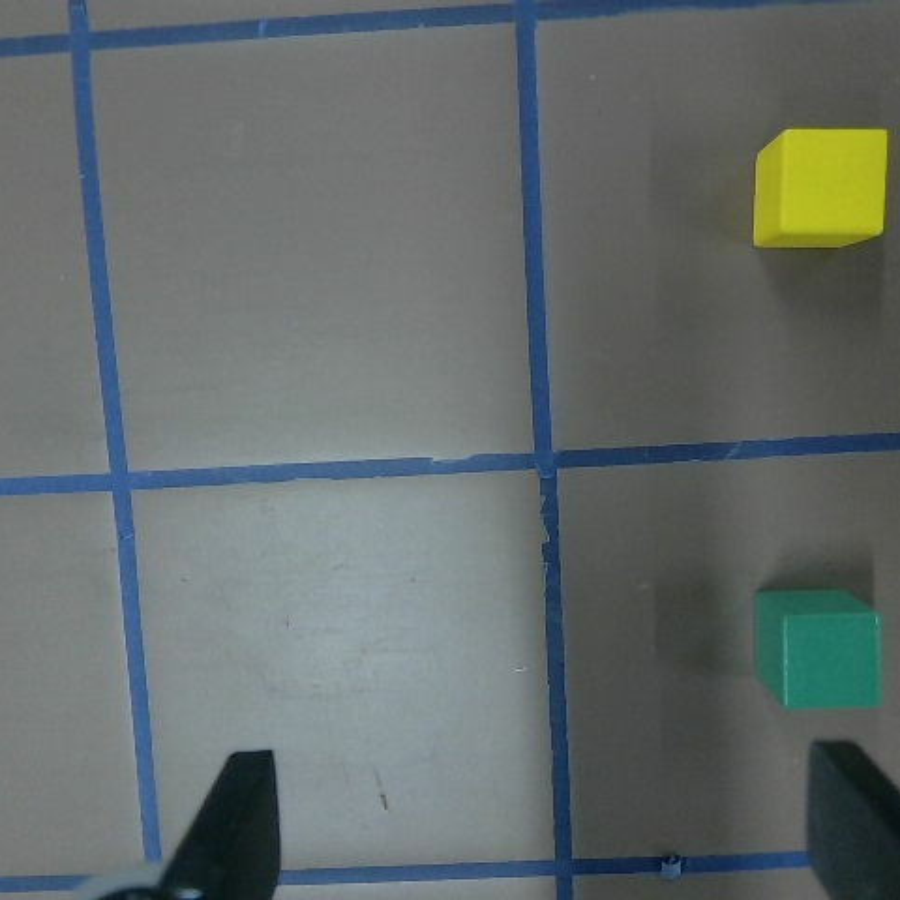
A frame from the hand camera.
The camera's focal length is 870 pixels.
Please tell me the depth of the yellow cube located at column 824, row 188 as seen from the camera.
41.8 cm
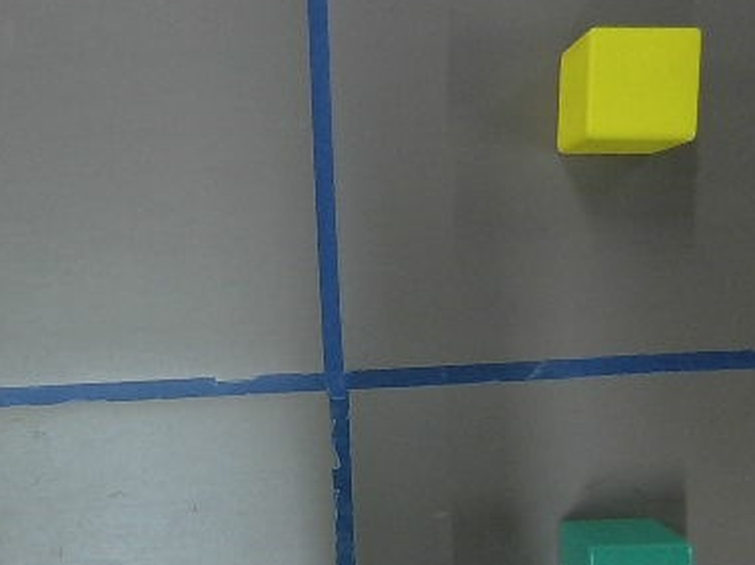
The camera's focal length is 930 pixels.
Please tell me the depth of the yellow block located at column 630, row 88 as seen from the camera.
41.7 cm
